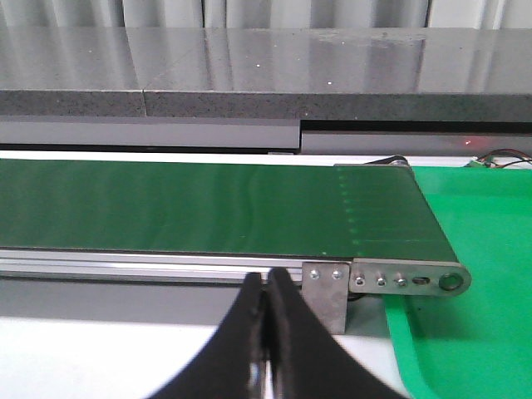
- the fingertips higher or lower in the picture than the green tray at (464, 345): higher
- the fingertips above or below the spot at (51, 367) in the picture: above
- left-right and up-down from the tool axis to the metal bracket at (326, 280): right by 1.6 inches, down by 3.8 inches
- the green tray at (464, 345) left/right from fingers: right by 5.7 inches
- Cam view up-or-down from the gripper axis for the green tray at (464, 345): down
